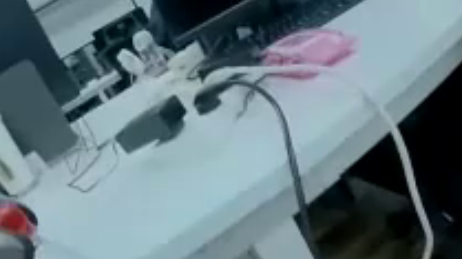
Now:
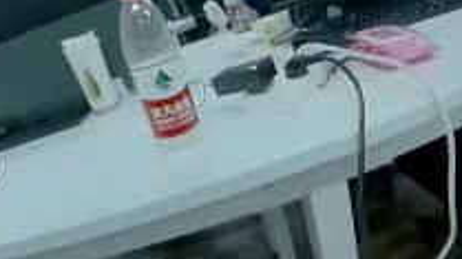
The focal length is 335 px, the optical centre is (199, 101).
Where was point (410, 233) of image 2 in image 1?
[382, 233]
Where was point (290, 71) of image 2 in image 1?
[201, 106]
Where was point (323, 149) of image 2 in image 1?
[257, 187]
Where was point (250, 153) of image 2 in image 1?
[171, 216]
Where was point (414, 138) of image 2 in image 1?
[356, 146]
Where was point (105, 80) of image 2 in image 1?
[15, 159]
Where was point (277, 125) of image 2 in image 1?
[204, 170]
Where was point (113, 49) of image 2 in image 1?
[22, 122]
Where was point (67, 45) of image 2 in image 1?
out of view
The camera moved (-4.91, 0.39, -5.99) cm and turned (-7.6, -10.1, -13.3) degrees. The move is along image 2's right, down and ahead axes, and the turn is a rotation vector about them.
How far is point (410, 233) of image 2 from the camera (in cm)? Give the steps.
Same point in image 1: (382, 233)
Lens distortion: too large to triangulate
Depth by eye ≈ 101.7 cm
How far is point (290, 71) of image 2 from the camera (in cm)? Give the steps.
Same point in image 1: (201, 106)
Lens distortion: small
With the camera's turn undone = (201, 106) rotated by (7.6, 10.1, 13.3) degrees = (264, 69)
Disparity in x = 264 − 290 = -26 px
Pixels from centre = 264 − 199 = 65 px
Depth = (focal length × move right − pixels from centre × move ahead) ÷ disparity = (335 × (-4.91) − 65 × (-5.99)) ÷ (-26) = (-1644.85 − (-389.35)) ÷ (-26) = -1255.5 ÷ (-26) = 48.3 cm
